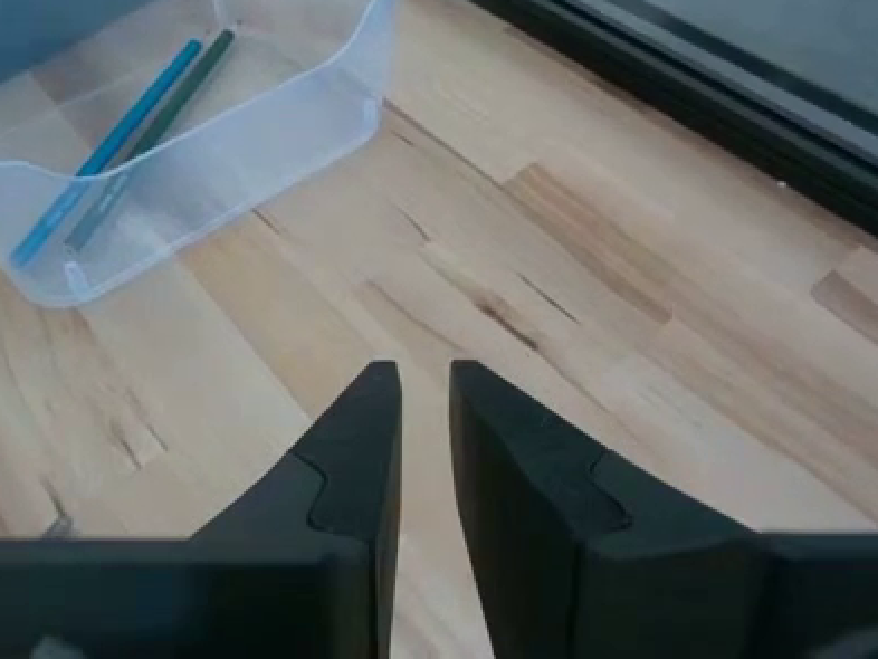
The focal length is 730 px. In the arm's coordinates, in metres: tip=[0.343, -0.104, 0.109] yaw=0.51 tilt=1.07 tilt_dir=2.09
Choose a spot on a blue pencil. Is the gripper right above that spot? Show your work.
Blue pencil: at (119, 135)
Spot straight below the gripper: (395, 621)
Offset right in the picture ≈ -0.122 m
Offset up in the picture ≈ 0.204 m
Picture right, in the arm's axes = (cos(yaw), sin(yaw)) = (cos(0.51), sin(0.51)) = (0.873, 0.488)
Picture up, in the arm's axes = (-sin(yaw), cos(yaw)) = (-0.488, 0.873)
Move = offset right × picture right + offset up × picture up = -0.122 × (0.873, 0.488) + 0.204 × (-0.488, 0.873) = (-0.206, 0.119) m
New position = tip + move = (0.343, -0.104) + (-0.206, 0.119) = (0.137, 0.015) m
Distance to move = √((-0.206)² + 0.119²) = 0.238 m
Lined up (within 0.02 m)? 0.238 ≥ 0.02, so no
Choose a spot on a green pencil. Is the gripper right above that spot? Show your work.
Green pencil: at (99, 211)
Spot straight below the gripper: (395, 621)
Offset right in the picture ≈ -0.102 m
Offset up in the picture ≈ 0.123 m
Picture right, in the arm's axes = (cos(yaw), sin(yaw)) = (cos(0.51), sin(0.51)) = (0.873, 0.488)
Picture up, in the arm's axes = (-sin(yaw), cos(yaw)) = (-0.488, 0.873)
Move = offset right × picture right + offset up × picture up = -0.102 × (0.873, 0.488) + 0.123 × (-0.488, 0.873) = (-0.149, 0.058) m
New position = tip + move = (0.343, -0.104) + (-0.149, 0.058) = (0.194, -0.046) m
Distance to move = √((-0.149)² + 0.058²) = 0.160 m
Lined up (within 0.02 m)? 0.160 ≥ 0.02, so no
